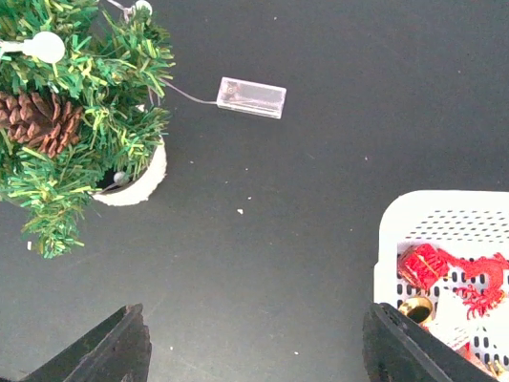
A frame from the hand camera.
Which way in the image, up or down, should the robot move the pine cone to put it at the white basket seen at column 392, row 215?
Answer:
down
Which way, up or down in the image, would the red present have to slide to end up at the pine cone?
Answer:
up
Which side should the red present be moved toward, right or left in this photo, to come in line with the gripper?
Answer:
left
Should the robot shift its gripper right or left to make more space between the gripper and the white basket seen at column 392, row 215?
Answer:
left
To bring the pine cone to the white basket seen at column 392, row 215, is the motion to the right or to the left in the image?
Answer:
right
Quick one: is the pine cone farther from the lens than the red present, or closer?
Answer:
closer
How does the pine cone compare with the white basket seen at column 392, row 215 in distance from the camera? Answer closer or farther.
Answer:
closer
